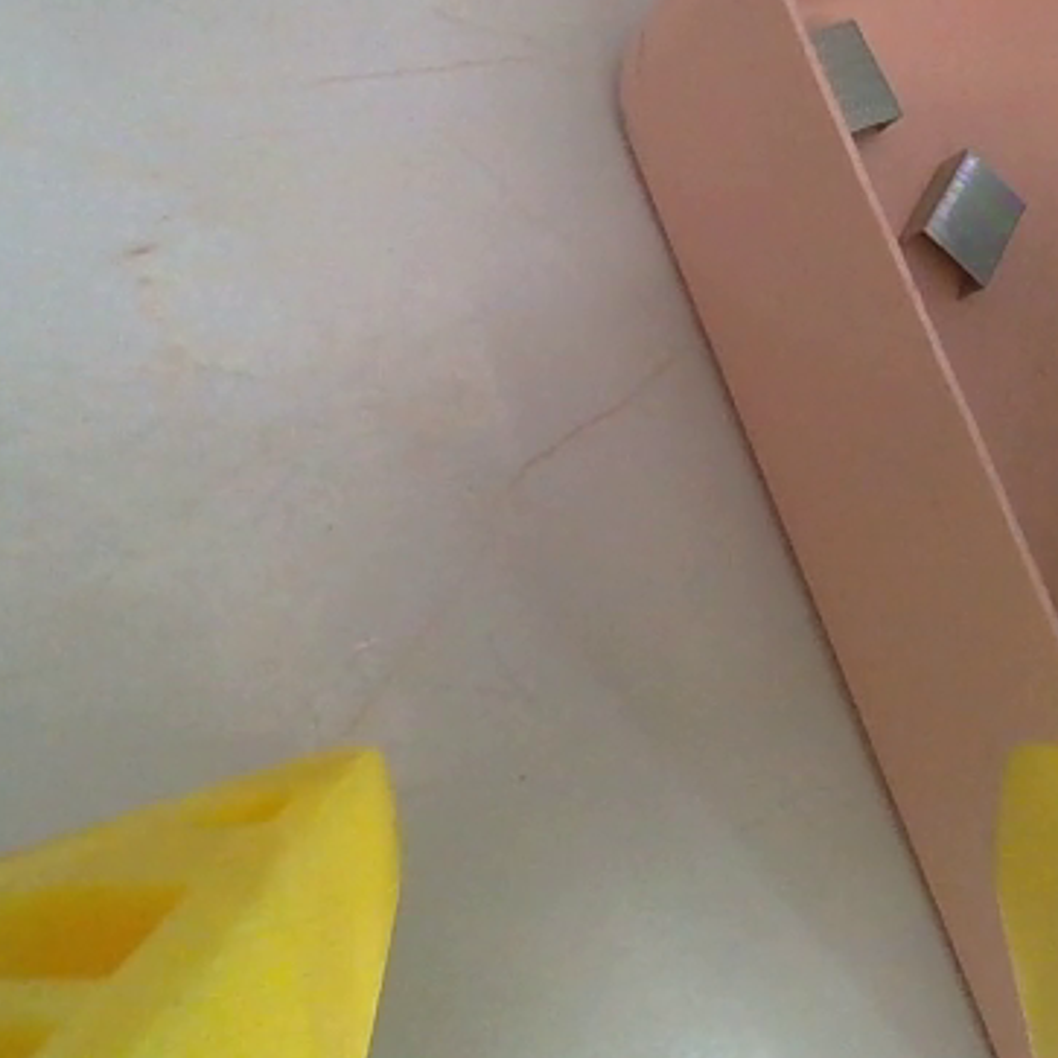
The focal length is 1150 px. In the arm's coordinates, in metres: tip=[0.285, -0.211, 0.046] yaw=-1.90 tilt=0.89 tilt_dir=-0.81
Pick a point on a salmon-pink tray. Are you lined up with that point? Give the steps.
Salmon-pink tray: at (823, 409)
Going straight down, the gripper lands at: (548, 793)
Gap right in the picture ~ 0.022 m
Gap up in the picture ~ 0.038 m
Picture right, in the arm's axes = (cos(yaw), sin(yaw)) = (cos(-1.90), sin(-1.90)) = (-0.323, -0.946)
Picture up, in the arm's axes = (-sin(yaw), cos(yaw)) = (0.946, -0.323)
Move = gap right * picture right + gap up * picture up = 0.022 * (-0.323, -0.946) + 0.038 * (0.946, -0.323) = (0.029, -0.033) m
Goal = tip + move = (0.285, -0.211) + (0.029, -0.033) = (0.314, -0.244) m
Length of the move = sqrt(0.029**2 + (-0.033)**2) = 0.044 m
Lined up (within 0.02 m)? 0.044 >= 0.02, so no
